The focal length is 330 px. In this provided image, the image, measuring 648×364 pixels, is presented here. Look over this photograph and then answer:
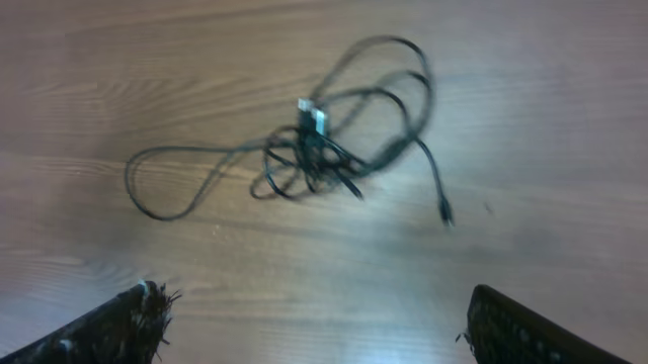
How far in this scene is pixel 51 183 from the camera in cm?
55.2

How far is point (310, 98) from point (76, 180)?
419mm

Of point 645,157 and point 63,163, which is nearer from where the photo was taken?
point 645,157

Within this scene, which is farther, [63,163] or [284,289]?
[63,163]

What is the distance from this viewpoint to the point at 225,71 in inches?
17.65

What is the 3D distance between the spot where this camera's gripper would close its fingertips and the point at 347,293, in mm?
325

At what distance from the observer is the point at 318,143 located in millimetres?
409

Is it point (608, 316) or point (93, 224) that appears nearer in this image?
point (608, 316)

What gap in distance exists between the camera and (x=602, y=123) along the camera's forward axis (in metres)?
0.322

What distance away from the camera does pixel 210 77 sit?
17.94 inches

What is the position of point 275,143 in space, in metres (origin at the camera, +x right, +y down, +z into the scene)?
(-0.058, -0.048, 0.427)

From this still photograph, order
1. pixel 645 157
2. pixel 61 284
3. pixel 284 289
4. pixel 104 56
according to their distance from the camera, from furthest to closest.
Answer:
pixel 61 284, pixel 104 56, pixel 284 289, pixel 645 157

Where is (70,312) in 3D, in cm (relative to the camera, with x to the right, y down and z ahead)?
(-41.8, 22.2, 54.3)

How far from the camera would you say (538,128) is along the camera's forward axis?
33.8cm

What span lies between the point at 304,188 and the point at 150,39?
1.079ft

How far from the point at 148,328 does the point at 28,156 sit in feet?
2.207

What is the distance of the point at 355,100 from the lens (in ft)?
1.297

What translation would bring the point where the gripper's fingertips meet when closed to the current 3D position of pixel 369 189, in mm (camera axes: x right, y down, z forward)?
(57, -24, 297)

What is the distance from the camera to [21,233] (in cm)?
57.5

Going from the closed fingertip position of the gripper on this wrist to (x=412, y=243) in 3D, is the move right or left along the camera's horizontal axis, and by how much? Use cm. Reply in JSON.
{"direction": "right", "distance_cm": 10.5}

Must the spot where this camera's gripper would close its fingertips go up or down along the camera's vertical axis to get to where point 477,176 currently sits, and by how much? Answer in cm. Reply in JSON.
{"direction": "up", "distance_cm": 3.9}

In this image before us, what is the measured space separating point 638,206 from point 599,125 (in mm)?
85

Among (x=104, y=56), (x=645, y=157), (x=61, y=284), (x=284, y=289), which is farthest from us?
(x=61, y=284)

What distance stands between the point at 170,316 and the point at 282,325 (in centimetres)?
18.0

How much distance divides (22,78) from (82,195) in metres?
0.246

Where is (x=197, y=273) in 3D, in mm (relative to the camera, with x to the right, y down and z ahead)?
(-175, 133, 466)

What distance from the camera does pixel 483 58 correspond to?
0.353 meters
